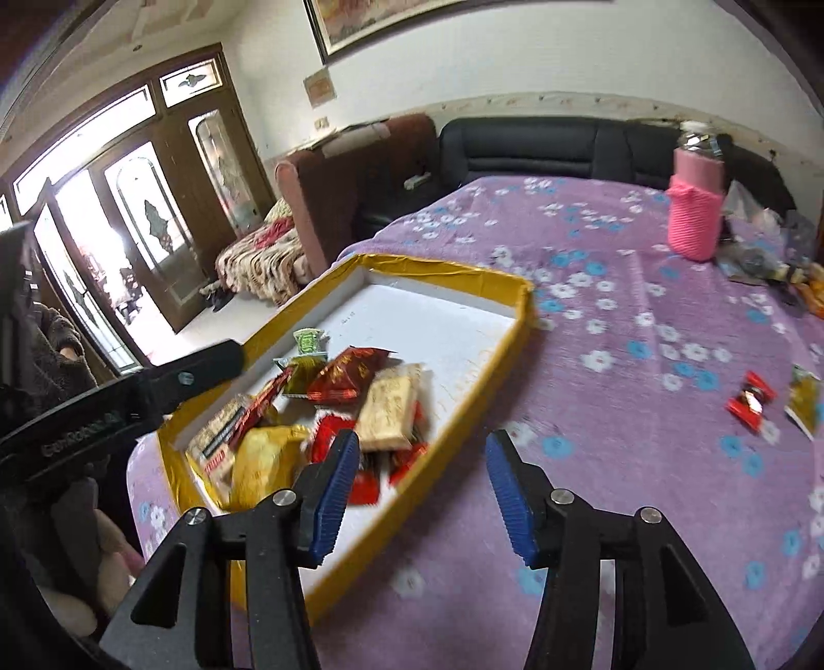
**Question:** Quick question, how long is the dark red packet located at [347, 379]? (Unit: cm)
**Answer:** 5.7cm

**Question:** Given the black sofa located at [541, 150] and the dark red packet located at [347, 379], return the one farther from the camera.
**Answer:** the black sofa

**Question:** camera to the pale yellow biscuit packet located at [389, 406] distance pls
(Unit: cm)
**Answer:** 21.2cm

